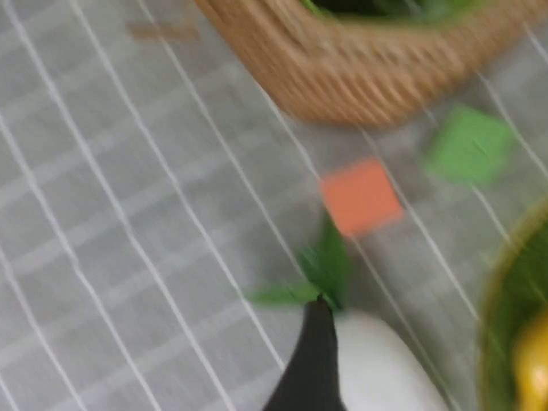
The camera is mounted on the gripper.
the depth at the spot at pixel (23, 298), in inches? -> 12.8 in from the camera.
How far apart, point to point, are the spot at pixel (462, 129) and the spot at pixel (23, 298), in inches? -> 11.1 in
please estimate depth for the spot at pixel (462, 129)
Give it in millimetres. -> Depth: 290 mm.
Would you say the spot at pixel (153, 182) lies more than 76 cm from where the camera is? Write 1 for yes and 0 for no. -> 0
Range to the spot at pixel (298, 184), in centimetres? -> Roughly 32.7 cm from the viewpoint.
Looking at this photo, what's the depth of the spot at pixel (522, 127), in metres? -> Maybe 0.324 m.
